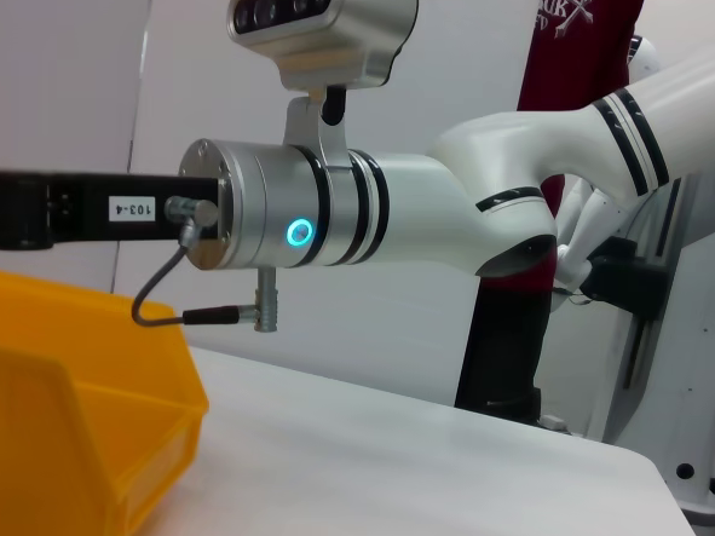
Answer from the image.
> Who's farther from the camera here, point <478, 9> or point <624, 425>?
point <624, 425>
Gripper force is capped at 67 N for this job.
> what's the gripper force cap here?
67 N
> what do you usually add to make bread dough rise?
yeast
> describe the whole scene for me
A white and silver robot arm with black bands reaches in over a white table, with a camera-like unit mounted on top and a glowing blue ring on its side. An open yellow bin sits at the left. Someone in a dark red top and black bottoms stands behind the table, near more white robot hardware.
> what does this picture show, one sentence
A robot arm stretches across a white table towards the left, where there's a yellow bin, with a person standing in the background.
> What's the depth of point <163, 330> in this frame? No need to be exact.
47 cm
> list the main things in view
robot arm, yellow bin, white table, person, white wall
> In this image, which is closer: point <634, 295> or the yellow trash can located at <78, 430>?
the yellow trash can located at <78, 430>
> How far apart, point to point, are point <624, 425> and the yellow trash can located at <78, 430>? No need to be exact.
185 cm
